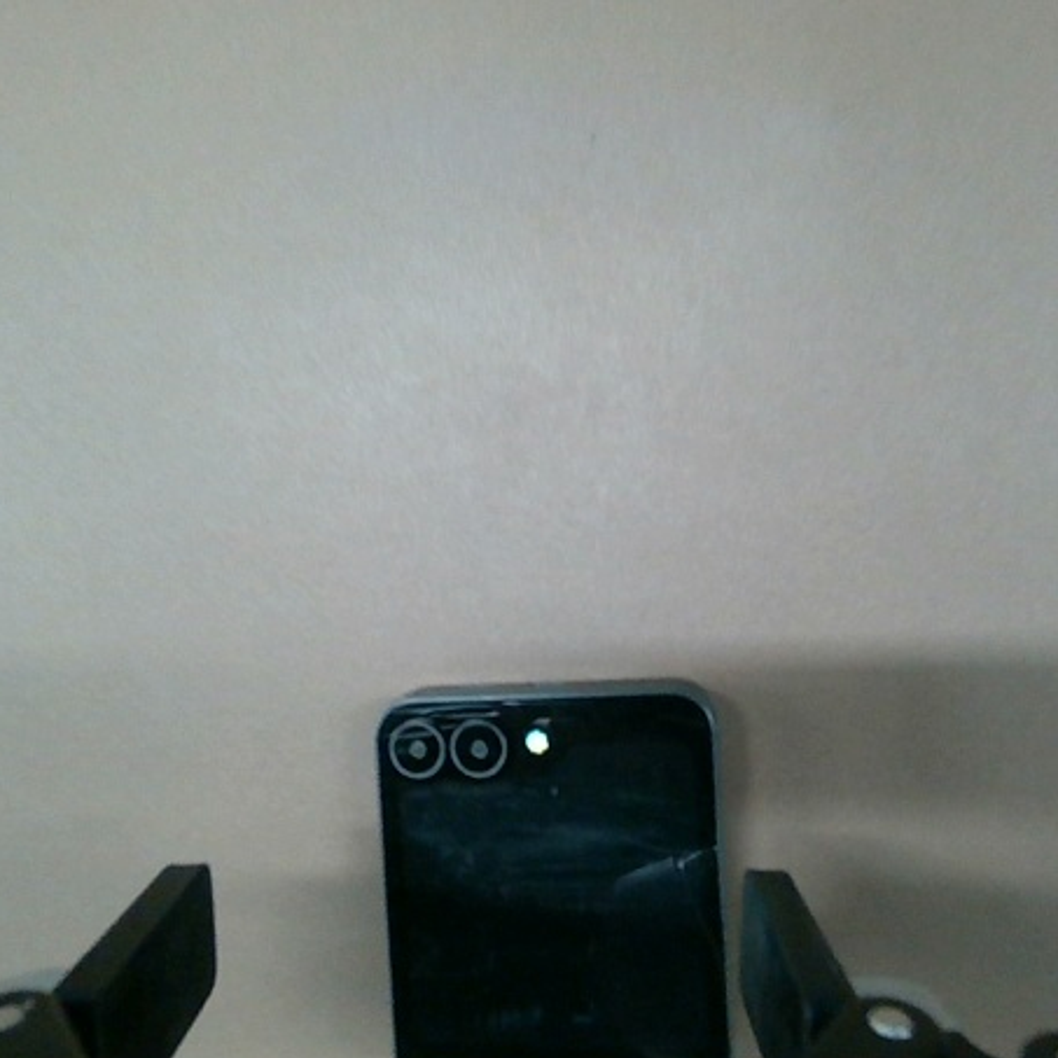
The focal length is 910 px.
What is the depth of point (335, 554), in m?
0.21
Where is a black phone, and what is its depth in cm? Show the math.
Pixel: (552, 869)
Opposite edges: (386, 896), (717, 881)
Apparent size = sqrt((717 - 386)^2 + (896 - 881)^2) = 331 px
Physical size ≈ 7.0 cm
Distance from the camera = focal length * physical size / apparent size = 910 * 7.0 / 331 = 19.2 cm
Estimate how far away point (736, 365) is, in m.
0.19
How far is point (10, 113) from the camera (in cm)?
21.9
